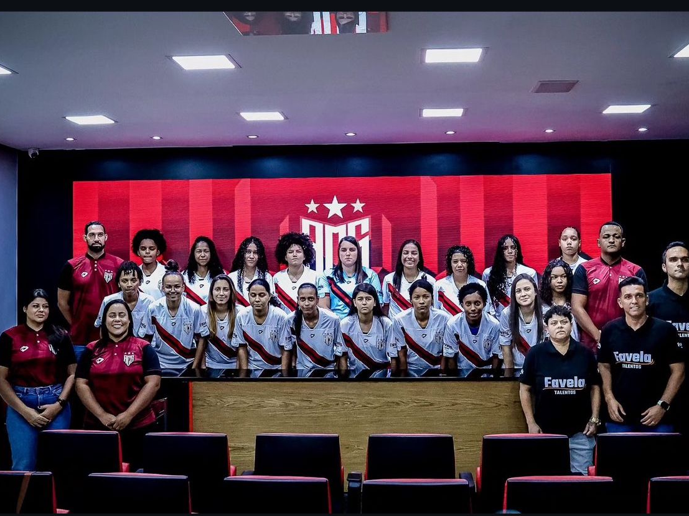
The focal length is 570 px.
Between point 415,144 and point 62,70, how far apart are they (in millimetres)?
4253

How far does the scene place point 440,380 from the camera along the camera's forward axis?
3870mm

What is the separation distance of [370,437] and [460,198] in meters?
4.73

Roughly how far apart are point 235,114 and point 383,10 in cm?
287

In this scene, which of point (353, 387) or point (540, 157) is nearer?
point (353, 387)

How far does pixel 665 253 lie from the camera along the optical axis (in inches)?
181

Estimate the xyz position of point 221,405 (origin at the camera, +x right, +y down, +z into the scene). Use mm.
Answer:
(-859, 1030, 3979)

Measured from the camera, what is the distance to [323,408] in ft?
12.9

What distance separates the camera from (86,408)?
3931mm

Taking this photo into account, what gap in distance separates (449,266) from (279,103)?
295cm

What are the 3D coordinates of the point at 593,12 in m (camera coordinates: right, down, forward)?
(1.43, -1.41, 3.28)

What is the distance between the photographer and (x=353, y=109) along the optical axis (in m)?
5.53

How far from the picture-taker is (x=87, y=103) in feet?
17.0

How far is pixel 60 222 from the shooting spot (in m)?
7.47

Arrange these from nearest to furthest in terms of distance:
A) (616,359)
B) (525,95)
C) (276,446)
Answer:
(276,446)
(616,359)
(525,95)

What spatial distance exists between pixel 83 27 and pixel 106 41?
25 cm

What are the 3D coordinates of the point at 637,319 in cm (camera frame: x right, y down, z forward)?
(198, 42, 386)

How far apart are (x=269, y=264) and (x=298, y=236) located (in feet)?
1.72

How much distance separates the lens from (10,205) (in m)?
7.28

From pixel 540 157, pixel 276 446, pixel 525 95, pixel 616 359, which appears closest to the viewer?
pixel 276 446

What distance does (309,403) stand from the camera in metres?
3.94

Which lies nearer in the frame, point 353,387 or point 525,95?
point 353,387

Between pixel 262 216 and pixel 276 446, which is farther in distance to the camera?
pixel 262 216
